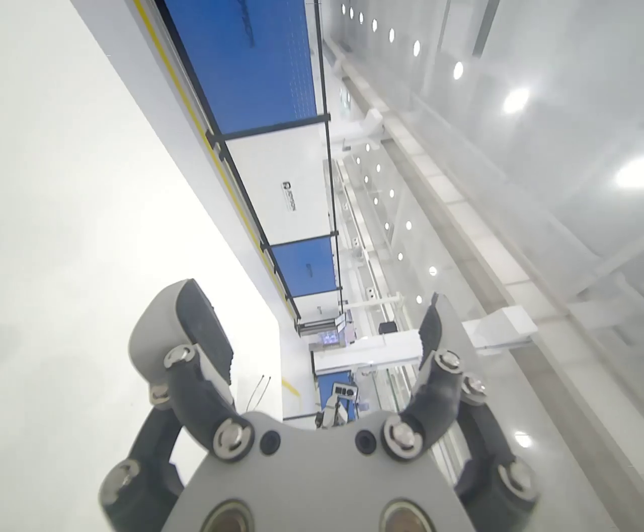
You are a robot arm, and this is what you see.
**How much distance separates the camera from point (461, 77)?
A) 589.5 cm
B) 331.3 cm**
B) 331.3 cm

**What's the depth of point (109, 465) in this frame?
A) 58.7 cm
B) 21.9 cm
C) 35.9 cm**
B) 21.9 cm

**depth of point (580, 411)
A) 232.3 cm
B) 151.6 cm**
A) 232.3 cm

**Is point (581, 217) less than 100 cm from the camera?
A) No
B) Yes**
A) No

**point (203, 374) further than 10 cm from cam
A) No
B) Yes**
A) No

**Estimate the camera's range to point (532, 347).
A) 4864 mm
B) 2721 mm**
B) 2721 mm

